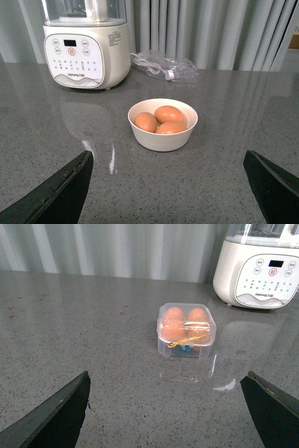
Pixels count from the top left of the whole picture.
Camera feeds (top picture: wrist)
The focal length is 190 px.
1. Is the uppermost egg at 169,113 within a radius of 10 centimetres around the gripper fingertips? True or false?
False.
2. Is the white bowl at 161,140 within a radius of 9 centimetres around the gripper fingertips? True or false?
False.
